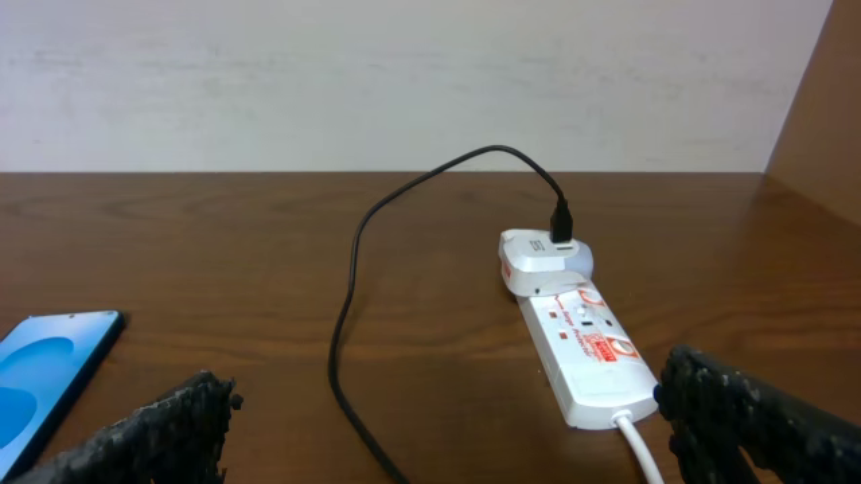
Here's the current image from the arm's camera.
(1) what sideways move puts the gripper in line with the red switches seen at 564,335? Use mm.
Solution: right 96 millimetres
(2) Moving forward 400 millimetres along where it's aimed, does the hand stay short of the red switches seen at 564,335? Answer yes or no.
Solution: no
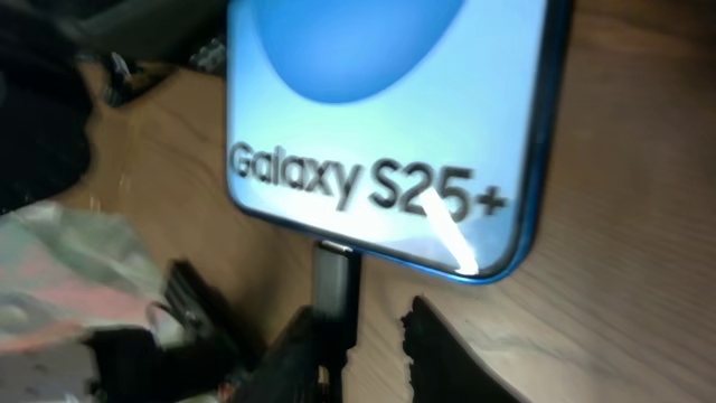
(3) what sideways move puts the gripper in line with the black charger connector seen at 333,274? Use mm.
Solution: left 4 millimetres
